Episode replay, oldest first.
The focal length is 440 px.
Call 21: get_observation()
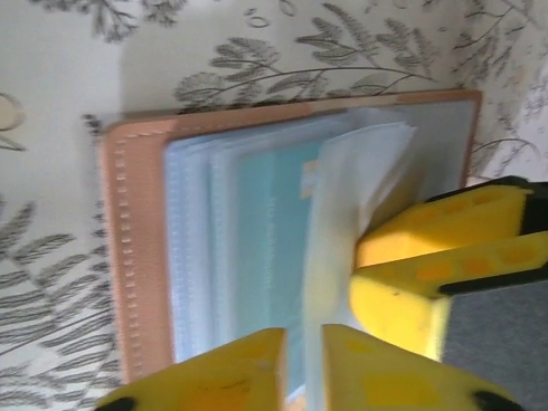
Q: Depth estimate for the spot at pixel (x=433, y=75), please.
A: ~16.4cm
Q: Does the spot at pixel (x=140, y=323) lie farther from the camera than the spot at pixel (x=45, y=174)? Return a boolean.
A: True
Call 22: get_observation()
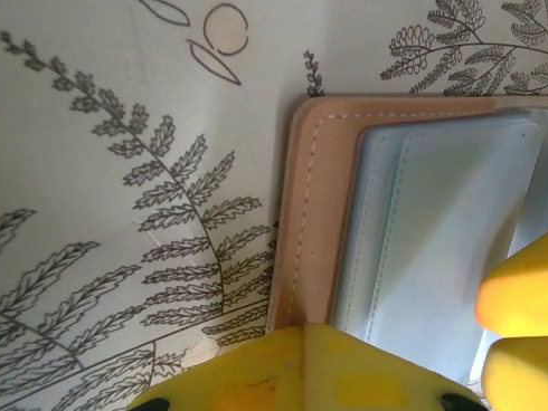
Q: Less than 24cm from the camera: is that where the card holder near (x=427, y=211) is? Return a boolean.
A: True
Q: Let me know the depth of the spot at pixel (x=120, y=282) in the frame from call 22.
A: ~6.9cm
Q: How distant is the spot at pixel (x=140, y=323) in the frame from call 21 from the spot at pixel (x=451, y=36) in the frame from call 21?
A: ~14.9cm
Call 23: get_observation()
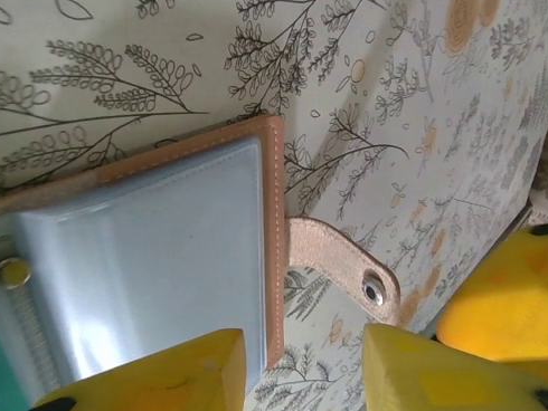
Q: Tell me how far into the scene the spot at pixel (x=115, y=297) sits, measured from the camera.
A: ~10.4cm
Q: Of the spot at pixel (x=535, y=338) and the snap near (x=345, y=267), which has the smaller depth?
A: The spot at pixel (x=535, y=338)
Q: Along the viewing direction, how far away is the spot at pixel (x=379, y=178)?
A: ~20.9cm
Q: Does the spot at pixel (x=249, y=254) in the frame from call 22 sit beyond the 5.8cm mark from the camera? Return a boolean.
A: True
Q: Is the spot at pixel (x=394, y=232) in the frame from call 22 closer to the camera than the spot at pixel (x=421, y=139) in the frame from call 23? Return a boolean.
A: True
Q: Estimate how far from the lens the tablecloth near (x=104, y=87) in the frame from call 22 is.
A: ~5.7cm
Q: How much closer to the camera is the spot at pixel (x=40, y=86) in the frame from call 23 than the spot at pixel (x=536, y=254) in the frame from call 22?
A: 2.7cm
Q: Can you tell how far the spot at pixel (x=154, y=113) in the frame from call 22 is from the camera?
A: ~6.2cm
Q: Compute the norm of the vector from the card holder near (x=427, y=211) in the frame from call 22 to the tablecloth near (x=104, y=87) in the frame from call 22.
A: ~7.1cm
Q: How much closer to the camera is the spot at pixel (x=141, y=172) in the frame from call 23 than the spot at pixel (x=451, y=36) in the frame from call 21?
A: 6.1cm
